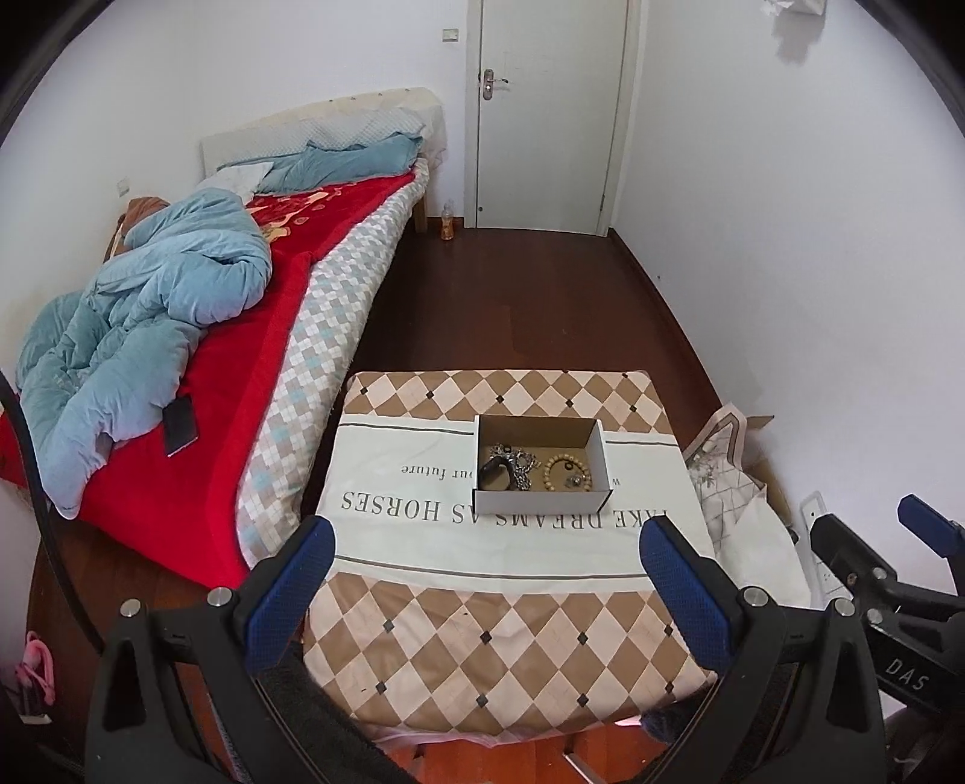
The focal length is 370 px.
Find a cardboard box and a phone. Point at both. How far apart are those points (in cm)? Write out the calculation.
Cardboard box: at (544, 436), depth ~ 55.6 cm
Phone: at (179, 412), depth ~ 51.4 cm
Difference across the image ~ 65.9 cm
Depth difference = 55.6 - 51.4 = 4.2 cm
Straight-line distance = sqrt(difference across the image**2 + depth difference**2) = sqrt(65.9**2 + 4.2**2) = 66.0 cm
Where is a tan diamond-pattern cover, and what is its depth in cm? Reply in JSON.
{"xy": [504, 668], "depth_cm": 36.1}
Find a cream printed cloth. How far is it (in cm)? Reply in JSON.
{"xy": [450, 622], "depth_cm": 39.7}
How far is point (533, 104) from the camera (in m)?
1.534
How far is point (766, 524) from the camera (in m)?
0.716
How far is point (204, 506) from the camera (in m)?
0.418
